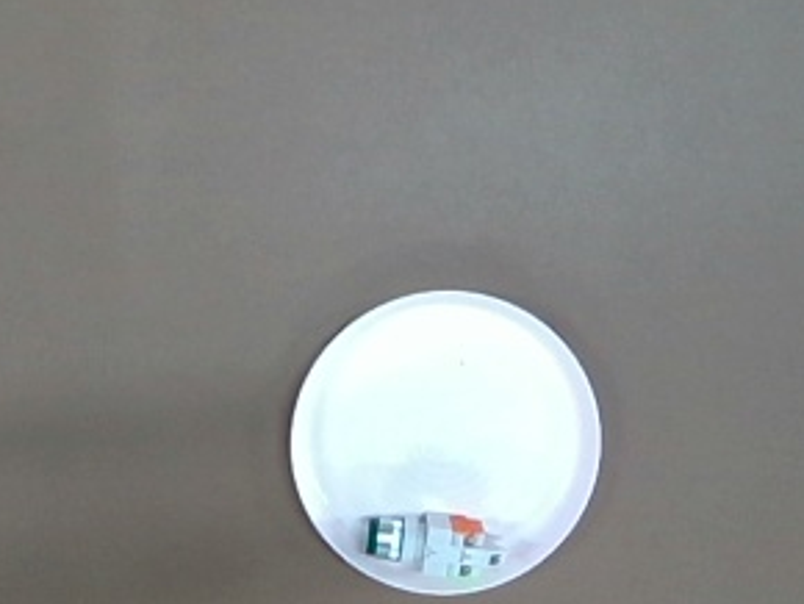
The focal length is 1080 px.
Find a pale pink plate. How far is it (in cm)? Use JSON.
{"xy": [444, 411], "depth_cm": 65.5}
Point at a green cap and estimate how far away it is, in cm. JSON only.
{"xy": [428, 544], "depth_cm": 63.4}
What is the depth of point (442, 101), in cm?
62.9
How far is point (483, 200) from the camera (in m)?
0.637
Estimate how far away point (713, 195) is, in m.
0.632
